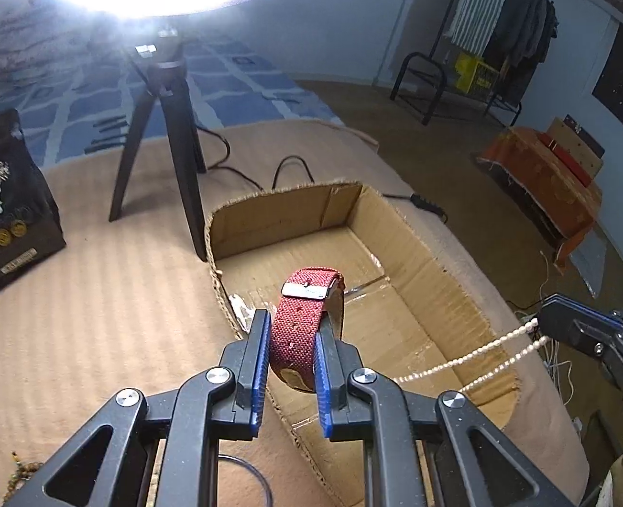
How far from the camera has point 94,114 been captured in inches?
15.79

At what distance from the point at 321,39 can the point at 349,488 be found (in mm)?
1891

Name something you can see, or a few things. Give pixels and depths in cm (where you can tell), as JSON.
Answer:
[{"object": "blue bangle", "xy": [239, 497]}, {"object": "necklace", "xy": [474, 354]}, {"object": "open cardboard box", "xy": [426, 268], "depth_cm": 25.7}, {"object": "red fabric-strap watch", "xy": [299, 320], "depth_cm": 10.9}, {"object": "black tripod", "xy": [182, 133], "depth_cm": 20.6}]

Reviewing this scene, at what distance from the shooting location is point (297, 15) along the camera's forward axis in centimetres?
122.2

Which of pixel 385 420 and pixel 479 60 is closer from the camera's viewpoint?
pixel 385 420

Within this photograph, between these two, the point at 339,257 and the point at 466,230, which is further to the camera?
the point at 466,230

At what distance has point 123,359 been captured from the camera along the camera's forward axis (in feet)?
0.609

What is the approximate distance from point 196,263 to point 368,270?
0.170 meters

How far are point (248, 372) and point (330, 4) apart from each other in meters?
1.838

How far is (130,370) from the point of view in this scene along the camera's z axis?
7.20 inches

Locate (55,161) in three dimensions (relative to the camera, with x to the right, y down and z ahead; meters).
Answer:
(-0.384, -0.137, 0.302)

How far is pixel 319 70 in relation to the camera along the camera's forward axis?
1586 millimetres

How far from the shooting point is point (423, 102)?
1808 mm

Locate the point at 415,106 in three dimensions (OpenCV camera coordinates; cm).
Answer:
(69.4, -94.7, 166.6)

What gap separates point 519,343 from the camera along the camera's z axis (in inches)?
11.58

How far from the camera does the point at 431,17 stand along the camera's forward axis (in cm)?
148.0

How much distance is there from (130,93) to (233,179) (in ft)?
1.326

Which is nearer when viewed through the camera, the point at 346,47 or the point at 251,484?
the point at 251,484
